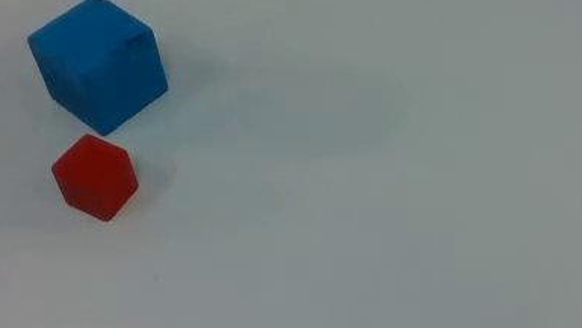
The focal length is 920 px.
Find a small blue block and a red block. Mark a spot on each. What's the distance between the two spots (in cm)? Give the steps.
Small blue block: at (97, 56), depth ≈ 49.1 cm
Red block: at (94, 173), depth ≈ 46.7 cm
Gap in the image plane ≈ 6.2 cm
Depth gap = 49.1 - 46.7 = 2.4 cm
Straight-line distance = √(gap in the image plane² + depth gap²) = √(6.2² + 2.4²) = 6.6 cm
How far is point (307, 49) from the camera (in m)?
0.563
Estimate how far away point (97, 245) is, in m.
0.475
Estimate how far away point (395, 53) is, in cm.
55.7
